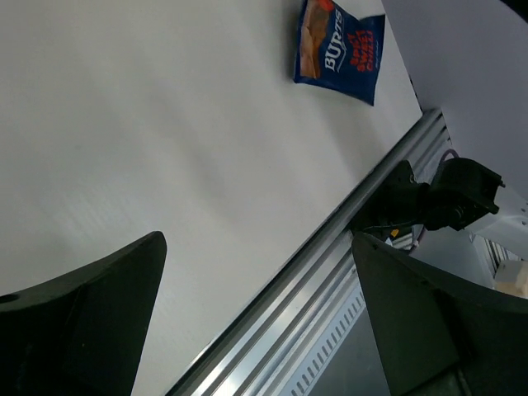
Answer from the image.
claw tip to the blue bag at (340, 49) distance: 37cm
